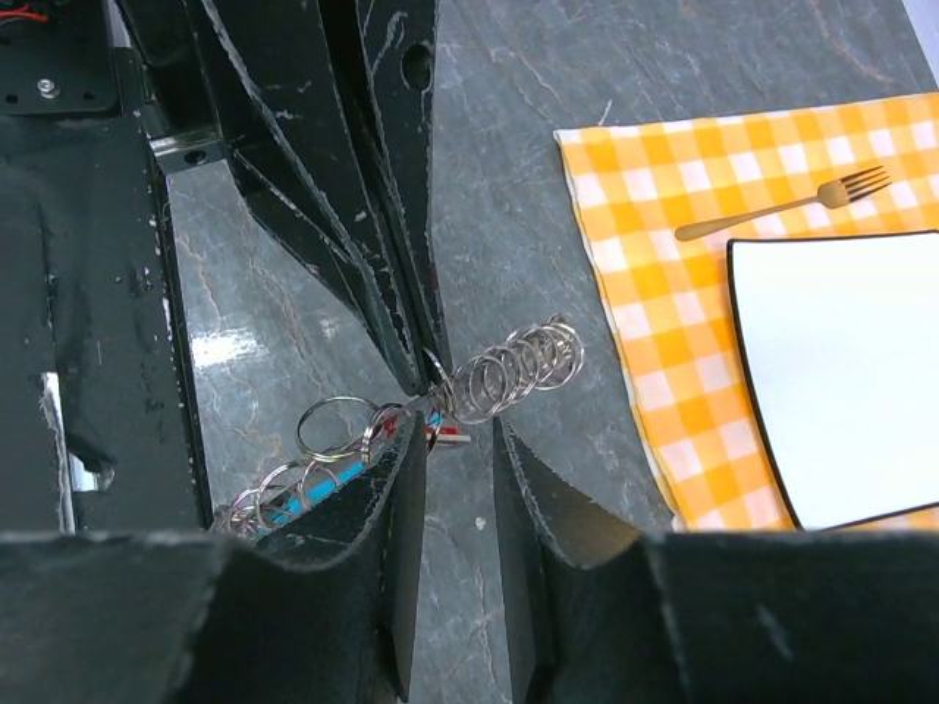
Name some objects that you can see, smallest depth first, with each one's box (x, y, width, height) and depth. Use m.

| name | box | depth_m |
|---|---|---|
| yellow checkered placemat | [555, 94, 384, 435] | 0.414 |
| white square plate | [728, 232, 211, 297] | 0.433 |
| gold fork | [675, 166, 216, 76] | 0.475 |

